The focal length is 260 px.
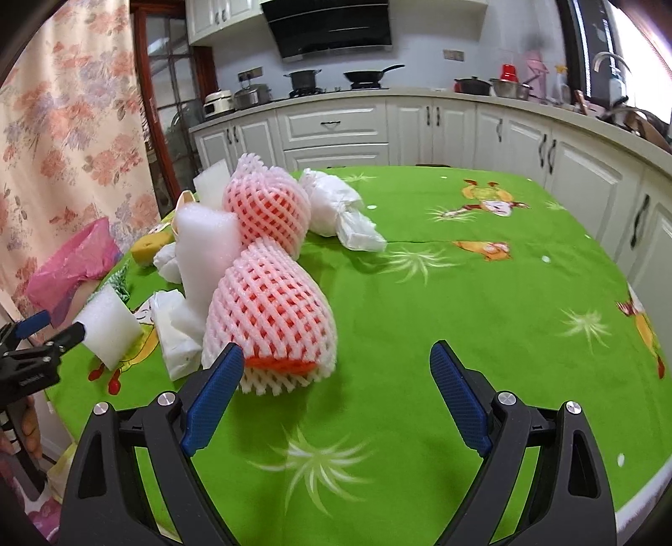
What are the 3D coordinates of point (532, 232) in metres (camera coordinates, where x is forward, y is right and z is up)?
(0.269, 0.259, 0.060)

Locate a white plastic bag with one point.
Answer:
[340,210]

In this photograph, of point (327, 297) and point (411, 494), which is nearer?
point (411, 494)

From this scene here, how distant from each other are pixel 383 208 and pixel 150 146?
2.10 m

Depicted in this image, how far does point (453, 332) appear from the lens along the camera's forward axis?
7.11 inches

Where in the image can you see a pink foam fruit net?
[273,315]

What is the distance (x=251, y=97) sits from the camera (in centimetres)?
158.8

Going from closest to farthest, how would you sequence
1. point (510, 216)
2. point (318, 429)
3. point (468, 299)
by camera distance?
point (318, 429) < point (468, 299) < point (510, 216)

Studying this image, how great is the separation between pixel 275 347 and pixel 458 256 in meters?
0.20

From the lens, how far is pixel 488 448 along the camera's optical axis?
56 mm

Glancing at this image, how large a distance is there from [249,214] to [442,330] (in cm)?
17.4

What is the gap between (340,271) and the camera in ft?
0.81

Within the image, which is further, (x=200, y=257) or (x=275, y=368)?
(x=200, y=257)

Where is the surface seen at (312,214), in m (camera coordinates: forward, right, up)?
(0.277, -0.028, 0.069)

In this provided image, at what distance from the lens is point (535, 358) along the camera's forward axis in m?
0.15

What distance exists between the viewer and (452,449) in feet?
0.39

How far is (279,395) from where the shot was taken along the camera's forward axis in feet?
0.53

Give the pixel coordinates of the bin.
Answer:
(72, 269)

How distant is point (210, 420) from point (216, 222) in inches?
5.40

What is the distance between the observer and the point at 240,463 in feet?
0.40
